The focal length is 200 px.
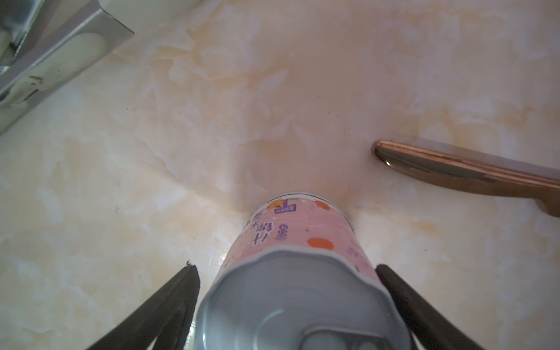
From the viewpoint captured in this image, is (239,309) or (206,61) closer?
(239,309)

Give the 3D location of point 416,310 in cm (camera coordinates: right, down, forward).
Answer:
(4.5, 4.5, 6.6)

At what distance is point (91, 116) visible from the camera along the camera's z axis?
4.83 inches

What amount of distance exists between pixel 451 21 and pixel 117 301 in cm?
26.9

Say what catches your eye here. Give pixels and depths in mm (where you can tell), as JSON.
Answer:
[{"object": "pink-labelled can", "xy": [302, 239]}, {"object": "table knife", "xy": [454, 173], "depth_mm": 110}]

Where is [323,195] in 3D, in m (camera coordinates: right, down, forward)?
(0.025, 0.017, 0.121)

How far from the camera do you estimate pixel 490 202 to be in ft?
0.377

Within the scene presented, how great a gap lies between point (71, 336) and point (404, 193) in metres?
0.263

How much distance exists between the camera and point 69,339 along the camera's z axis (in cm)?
15.3

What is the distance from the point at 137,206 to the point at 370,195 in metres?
0.151

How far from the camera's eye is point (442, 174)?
11.1cm

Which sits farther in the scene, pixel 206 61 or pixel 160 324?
pixel 206 61

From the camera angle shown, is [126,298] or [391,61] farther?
[126,298]

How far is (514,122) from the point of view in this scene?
0.107 metres

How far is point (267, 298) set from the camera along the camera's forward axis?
0.066 meters

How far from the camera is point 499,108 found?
0.106m

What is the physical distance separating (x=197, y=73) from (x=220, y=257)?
11.0cm

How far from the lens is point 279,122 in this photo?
11.5 cm
